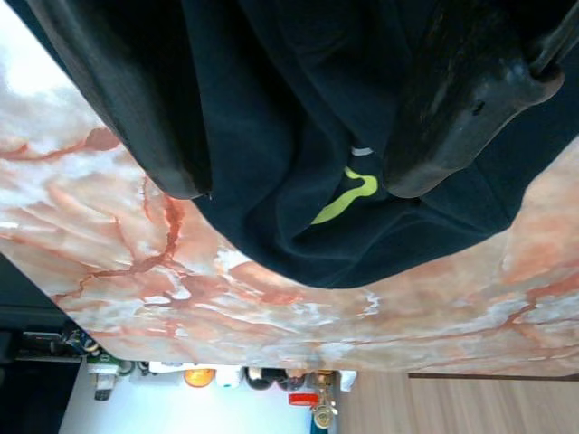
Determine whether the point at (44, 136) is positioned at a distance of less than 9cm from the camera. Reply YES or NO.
NO

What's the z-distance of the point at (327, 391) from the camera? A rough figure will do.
111cm

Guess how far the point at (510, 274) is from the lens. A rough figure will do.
34cm

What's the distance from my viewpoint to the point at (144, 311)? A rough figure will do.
42cm

